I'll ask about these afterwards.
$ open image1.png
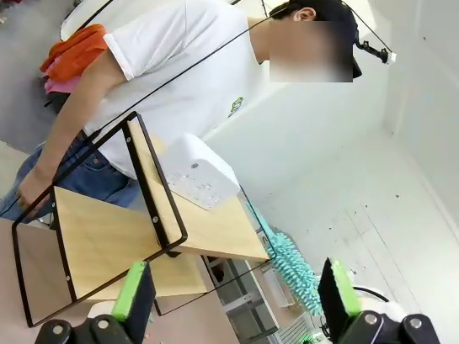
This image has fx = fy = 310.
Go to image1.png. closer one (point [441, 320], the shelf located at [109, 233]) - the shelf located at [109, 233]
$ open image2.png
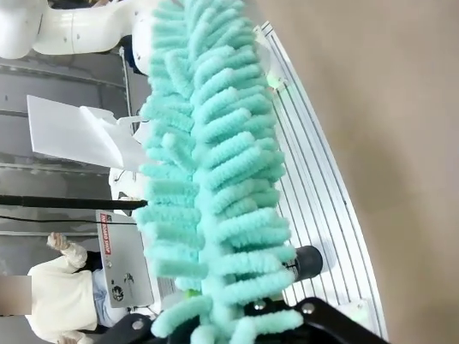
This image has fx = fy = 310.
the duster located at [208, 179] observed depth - 0.12 m
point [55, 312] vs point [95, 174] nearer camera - point [55, 312]
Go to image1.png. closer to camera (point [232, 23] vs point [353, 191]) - point [232, 23]
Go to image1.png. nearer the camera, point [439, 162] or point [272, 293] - point [272, 293]
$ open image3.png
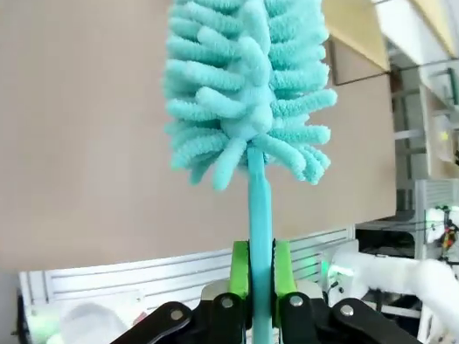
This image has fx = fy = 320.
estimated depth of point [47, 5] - 0.37 m
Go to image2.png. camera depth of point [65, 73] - 2.85 m
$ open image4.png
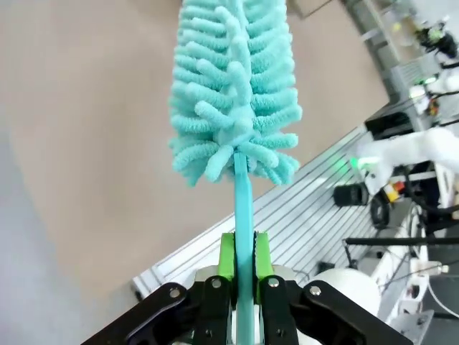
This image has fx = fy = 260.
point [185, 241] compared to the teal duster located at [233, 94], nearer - the teal duster located at [233, 94]
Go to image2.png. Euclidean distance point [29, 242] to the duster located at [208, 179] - 2.54 m
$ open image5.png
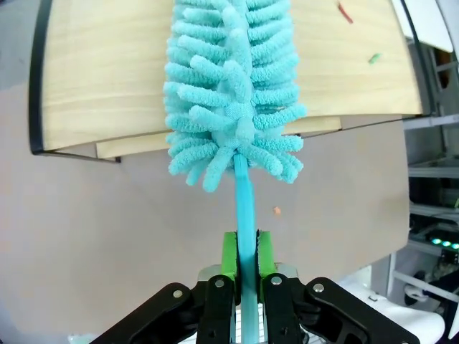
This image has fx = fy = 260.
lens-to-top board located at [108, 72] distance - 0.17 m
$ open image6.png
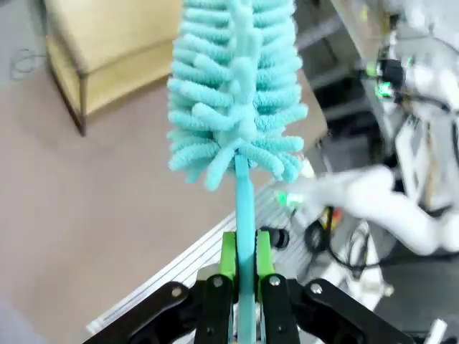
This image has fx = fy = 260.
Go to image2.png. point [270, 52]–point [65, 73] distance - 2.81 m
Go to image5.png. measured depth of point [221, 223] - 0.55 m
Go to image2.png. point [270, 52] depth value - 0.85 m
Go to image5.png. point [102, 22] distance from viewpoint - 0.16 m
